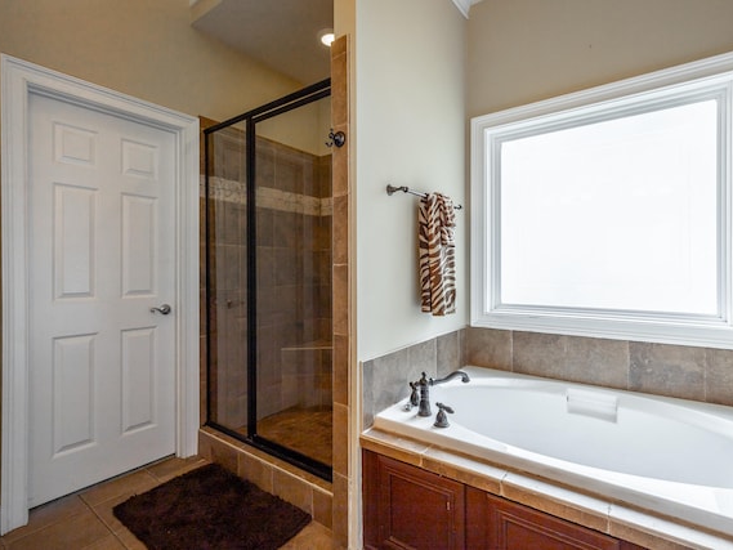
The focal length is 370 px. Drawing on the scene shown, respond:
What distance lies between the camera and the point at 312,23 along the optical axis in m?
2.42

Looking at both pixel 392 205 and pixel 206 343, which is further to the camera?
pixel 206 343

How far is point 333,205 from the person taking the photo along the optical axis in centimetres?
157

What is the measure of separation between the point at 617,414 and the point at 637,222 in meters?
0.95

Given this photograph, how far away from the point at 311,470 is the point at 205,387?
3.28ft

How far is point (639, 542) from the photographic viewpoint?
3.11ft

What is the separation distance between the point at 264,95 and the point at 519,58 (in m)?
1.80

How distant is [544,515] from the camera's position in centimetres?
109

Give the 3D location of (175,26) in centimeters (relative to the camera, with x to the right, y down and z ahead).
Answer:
(-114, -150, 228)

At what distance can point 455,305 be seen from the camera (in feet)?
6.98

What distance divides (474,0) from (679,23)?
3.59ft

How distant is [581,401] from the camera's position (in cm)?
182

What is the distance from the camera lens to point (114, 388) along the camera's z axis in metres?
2.11

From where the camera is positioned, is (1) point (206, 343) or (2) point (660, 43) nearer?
(2) point (660, 43)

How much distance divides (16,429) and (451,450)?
189 cm

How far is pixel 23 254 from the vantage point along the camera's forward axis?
1.73 metres

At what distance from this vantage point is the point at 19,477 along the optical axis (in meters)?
1.71

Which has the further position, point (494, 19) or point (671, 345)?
point (494, 19)

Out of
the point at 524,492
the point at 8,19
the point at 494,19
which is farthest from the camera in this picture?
the point at 494,19

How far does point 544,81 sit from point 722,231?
1.13 m

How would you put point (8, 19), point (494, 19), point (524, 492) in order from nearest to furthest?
point (524, 492) → point (8, 19) → point (494, 19)

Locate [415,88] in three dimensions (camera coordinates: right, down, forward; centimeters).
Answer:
(24, -91, 183)

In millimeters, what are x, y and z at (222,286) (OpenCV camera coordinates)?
(-934, 76, 2458)
